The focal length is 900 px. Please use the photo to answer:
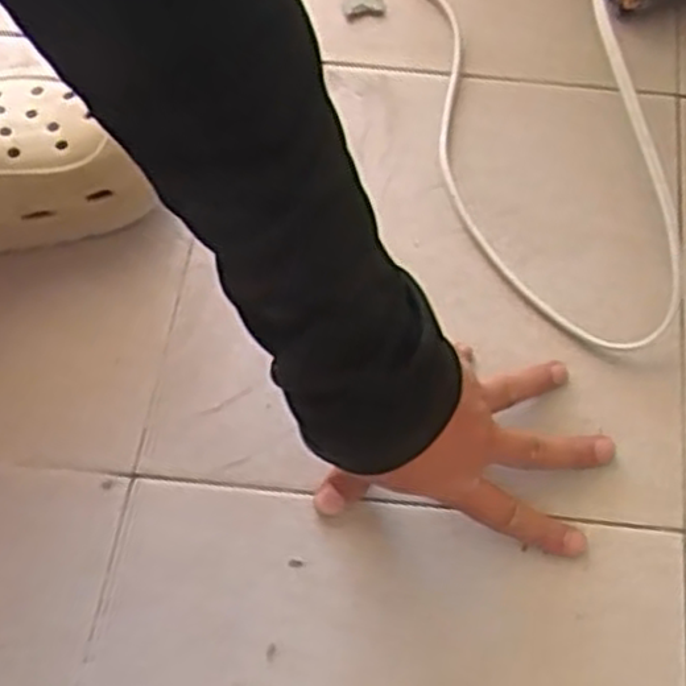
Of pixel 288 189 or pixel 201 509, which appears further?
pixel 201 509

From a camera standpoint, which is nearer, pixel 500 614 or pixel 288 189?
pixel 288 189

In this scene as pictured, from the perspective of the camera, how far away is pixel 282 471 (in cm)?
49.6

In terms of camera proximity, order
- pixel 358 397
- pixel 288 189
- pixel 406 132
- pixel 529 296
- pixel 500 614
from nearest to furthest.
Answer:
1. pixel 288 189
2. pixel 358 397
3. pixel 500 614
4. pixel 529 296
5. pixel 406 132

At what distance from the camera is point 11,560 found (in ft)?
1.604

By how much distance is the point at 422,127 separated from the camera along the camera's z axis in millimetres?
587

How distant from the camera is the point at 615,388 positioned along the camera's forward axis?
0.498 meters

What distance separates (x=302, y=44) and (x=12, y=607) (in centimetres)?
32.2

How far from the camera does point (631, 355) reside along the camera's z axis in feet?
1.645

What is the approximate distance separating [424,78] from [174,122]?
32.3cm

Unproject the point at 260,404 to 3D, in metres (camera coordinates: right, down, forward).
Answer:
(-0.045, 0.035, 0.515)

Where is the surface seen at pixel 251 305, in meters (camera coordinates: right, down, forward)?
(-0.035, -0.015, 0.361)

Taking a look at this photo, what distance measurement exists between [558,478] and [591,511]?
0.98 inches

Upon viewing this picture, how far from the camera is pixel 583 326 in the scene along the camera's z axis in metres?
0.511

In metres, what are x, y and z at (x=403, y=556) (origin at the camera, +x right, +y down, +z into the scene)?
(0.032, 0.112, 0.470)

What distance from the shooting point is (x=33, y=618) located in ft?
1.550

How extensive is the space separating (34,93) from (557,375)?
0.345m

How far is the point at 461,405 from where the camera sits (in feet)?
1.353

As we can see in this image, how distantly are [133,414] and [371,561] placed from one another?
0.519 feet

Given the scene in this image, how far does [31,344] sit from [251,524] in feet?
0.558

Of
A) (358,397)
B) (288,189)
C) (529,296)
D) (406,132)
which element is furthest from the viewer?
(406,132)

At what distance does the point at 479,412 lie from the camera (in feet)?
1.378

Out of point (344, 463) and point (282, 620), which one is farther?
point (282, 620)
